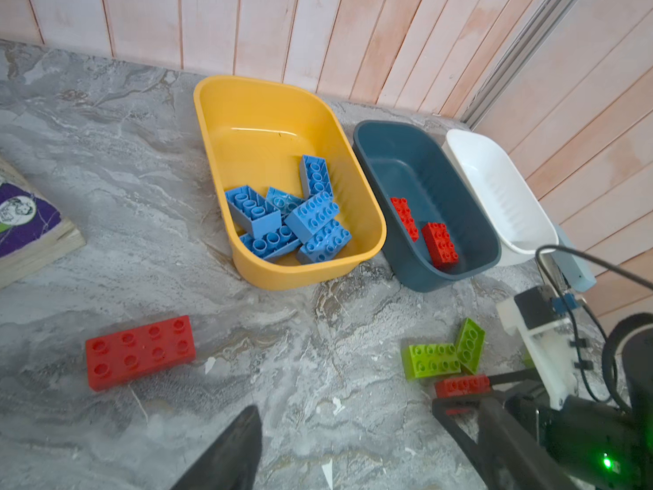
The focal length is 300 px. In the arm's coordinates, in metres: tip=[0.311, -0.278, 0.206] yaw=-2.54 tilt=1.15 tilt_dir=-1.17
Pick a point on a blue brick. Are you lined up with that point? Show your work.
Blue brick: at (315, 213)
Where the gripper would land if it went straight down: (264, 462)
Gap right in the image ≈ 0.004 m
Gap up in the image ≈ 0.209 m
Image right, in the arm's axes = (cos(yaw), sin(yaw)) = (cos(-2.54), sin(-2.54)) = (-0.824, -0.566)
Image up, in the arm's axes = (-sin(yaw), cos(yaw)) = (0.566, -0.824)
Move = gap right × image right + gap up × image up = 0.004 × (-0.824, -0.566) + 0.209 × (0.566, -0.824) = (0.115, -0.174) m
Goal = tip + move = (0.311, -0.278) + (0.115, -0.174) = (0.426, -0.452) m
Distance to move = √(0.115² + (-0.174)²) = 0.209 m
Lined up (within 0.02 m)? 0.209 ≥ 0.02, so no
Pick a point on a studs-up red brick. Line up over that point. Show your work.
Studs-up red brick: at (126, 355)
Where the gripper would land if it went straight down: (264, 462)
Gap right in the image ≈ -0.112 m
Gap up in the image ≈ 0.056 m
Image right, in the arm's axes = (cos(yaw), sin(yaw)) = (cos(-2.54), sin(-2.54)) = (-0.824, -0.566)
Image up, in the arm's axes = (-sin(yaw), cos(yaw)) = (0.566, -0.824)
Move = gap right × image right + gap up × image up = -0.112 × (-0.824, -0.566) + 0.056 × (0.566, -0.824) = (0.124, 0.017) m
Goal = tip + move = (0.311, -0.278) + (0.124, 0.017) = (0.435, -0.261) m
Distance to move = √(0.124² + 0.017²) = 0.125 m
Lined up to begin with (within 0.02 m)? 0.125 ≥ 0.02, so no
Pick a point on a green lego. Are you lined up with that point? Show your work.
Green lego: at (433, 359)
Where the gripper would land if it went straight down: (264, 462)
Gap right in the image ≈ 0.161 m
Gap up in the image ≈ 0.090 m
Image right, in the arm's axes = (cos(yaw), sin(yaw)) = (cos(-2.54), sin(-2.54)) = (-0.824, -0.566)
Image up, in the arm's axes = (-sin(yaw), cos(yaw)) = (0.566, -0.824)
Move = gap right × image right + gap up × image up = 0.161 × (-0.824, -0.566) + 0.090 × (0.566, -0.824) = (-0.082, -0.165) m
Goal = tip + move = (0.311, -0.278) + (-0.082, -0.165) = (0.229, -0.443) m
Distance to move = √((-0.082)² + (-0.165)²) = 0.184 m
Lined up (within 0.02 m)? 0.184 ≥ 0.02, so no
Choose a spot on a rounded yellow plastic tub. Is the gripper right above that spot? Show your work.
Rounded yellow plastic tub: at (265, 123)
Where the gripper would land if it went straight down: (264, 462)
Gap right in the image ≈ -0.073 m
Gap up in the image ≈ 0.352 m
Image right, in the arm's axes = (cos(yaw), sin(yaw)) = (cos(-2.54), sin(-2.54)) = (-0.824, -0.566)
Image up, in the arm's axes = (-sin(yaw), cos(yaw)) = (0.566, -0.824)
Move = gap right × image right + gap up × image up = -0.073 × (-0.824, -0.566) + 0.352 × (0.566, -0.824) = (0.259, -0.249) m
Goal = tip + move = (0.311, -0.278) + (0.259, -0.249) = (0.570, -0.527) m
Distance to move = √(0.259² + (-0.249)²) = 0.359 m
Lined up (within 0.02 m)? 0.359 ≥ 0.02, so no
